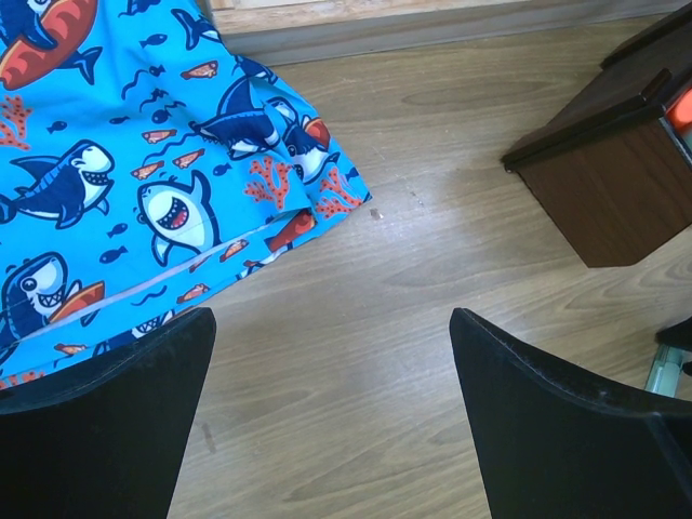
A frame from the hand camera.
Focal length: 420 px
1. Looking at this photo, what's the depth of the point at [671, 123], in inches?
10.1
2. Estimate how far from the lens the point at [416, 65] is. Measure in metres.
0.370
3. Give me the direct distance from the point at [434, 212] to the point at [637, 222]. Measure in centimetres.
15.4
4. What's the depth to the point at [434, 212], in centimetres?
36.3
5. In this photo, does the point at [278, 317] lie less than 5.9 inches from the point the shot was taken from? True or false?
False
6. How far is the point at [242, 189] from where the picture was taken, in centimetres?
31.8
